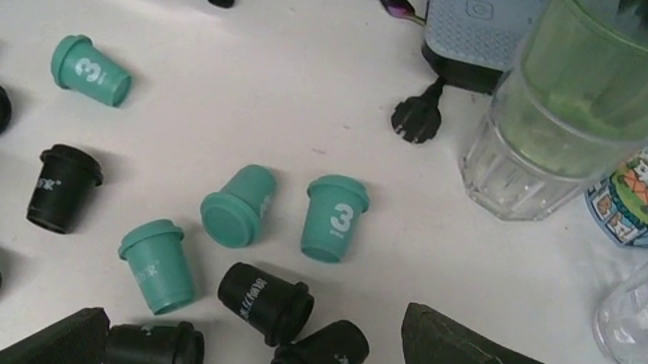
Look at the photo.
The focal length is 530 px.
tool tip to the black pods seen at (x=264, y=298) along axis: 7.0 cm.
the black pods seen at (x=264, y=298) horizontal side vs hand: Right.
